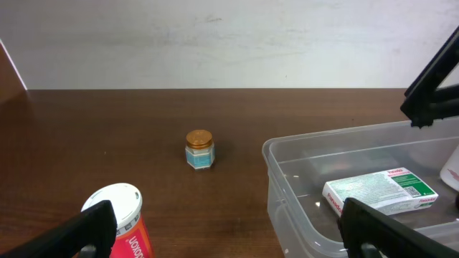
Looking at the image, is the white cap seen at (122, 193) situated on the gripper's left or right? -> left
Q: how far are the fingertips from the gold-lidded Tiger Balm jar seen at (199, 150)? -> 249 mm
How far must you still advance to be level with the white cap seen at (122, 193)? -> 56 mm
